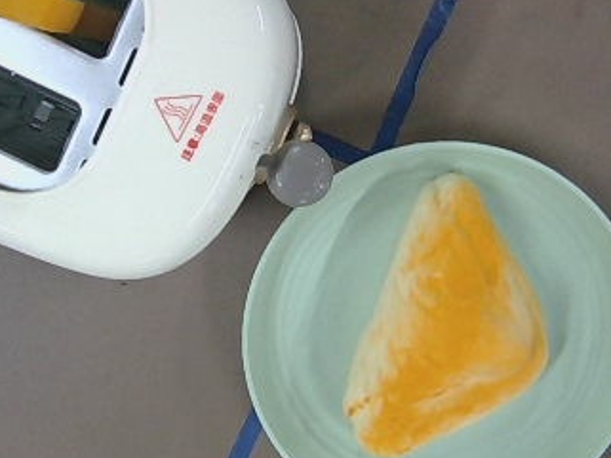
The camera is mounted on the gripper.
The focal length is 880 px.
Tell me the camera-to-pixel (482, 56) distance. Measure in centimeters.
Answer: approximately 44.0 centimeters
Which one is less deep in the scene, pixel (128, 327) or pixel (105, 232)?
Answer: pixel (105, 232)
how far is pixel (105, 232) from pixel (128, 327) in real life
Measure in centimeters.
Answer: approximately 17.7 centimeters
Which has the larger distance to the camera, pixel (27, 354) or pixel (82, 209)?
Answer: pixel (27, 354)
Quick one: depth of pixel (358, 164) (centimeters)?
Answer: approximately 42.6 centimeters
